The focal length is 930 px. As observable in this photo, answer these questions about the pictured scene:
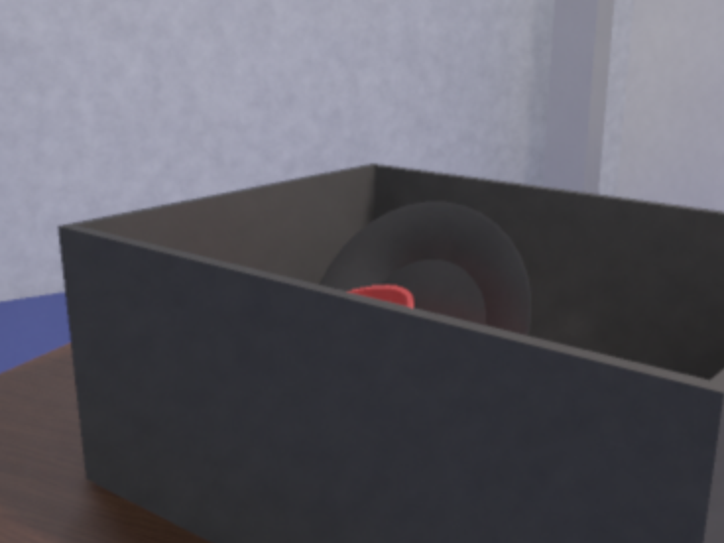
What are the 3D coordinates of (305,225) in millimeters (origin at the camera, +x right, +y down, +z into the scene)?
(-43, -35, 725)

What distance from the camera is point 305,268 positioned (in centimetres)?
73.3

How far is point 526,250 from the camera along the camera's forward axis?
70.1 centimetres

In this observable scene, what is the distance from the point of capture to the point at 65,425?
69.2 cm

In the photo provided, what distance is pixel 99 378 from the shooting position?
57.4cm

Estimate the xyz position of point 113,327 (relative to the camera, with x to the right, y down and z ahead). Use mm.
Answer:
(-146, 33, 552)

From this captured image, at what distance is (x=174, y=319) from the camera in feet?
1.683

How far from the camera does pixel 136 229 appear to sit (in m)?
0.602

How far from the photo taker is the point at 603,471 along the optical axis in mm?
358

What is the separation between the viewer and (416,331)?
0.404 m

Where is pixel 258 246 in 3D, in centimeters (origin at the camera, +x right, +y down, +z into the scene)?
(-7.5, -1.8, 68.9)

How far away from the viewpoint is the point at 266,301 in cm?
46.2
